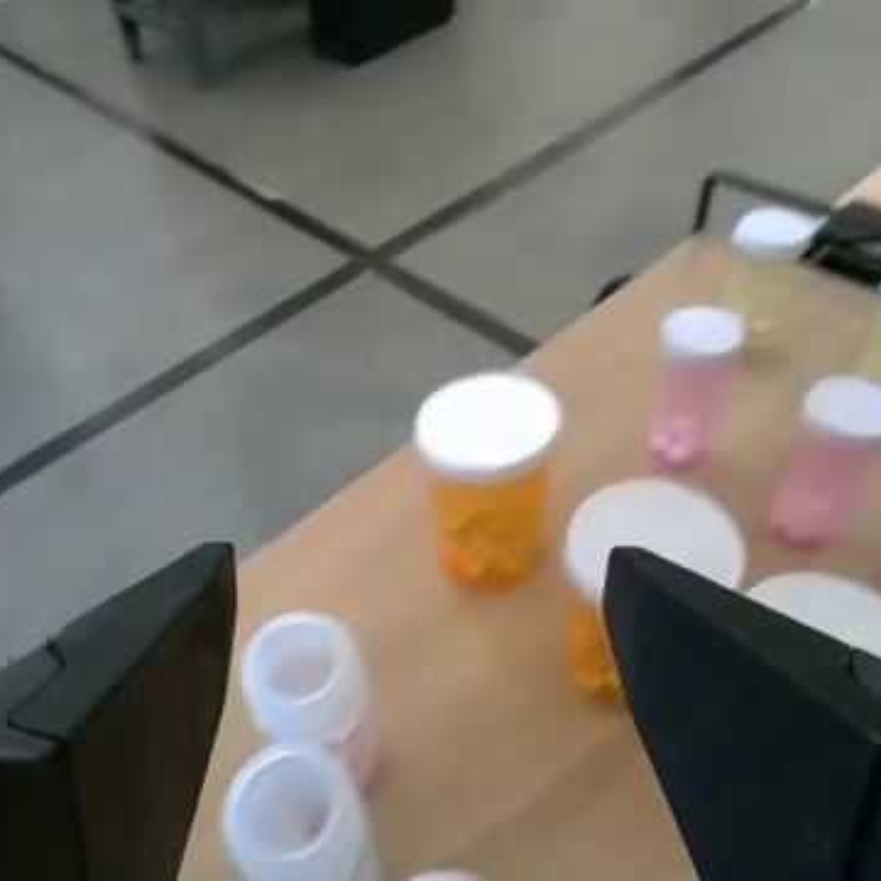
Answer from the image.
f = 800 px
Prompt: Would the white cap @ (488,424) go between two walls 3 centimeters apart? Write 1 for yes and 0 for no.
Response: 0

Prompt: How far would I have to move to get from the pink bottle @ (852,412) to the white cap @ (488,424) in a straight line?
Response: roughly 11.3 centimeters

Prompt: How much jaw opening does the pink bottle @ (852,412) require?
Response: roughly 2.7 centimeters

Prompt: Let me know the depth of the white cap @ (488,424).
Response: roughly 24.8 centimeters

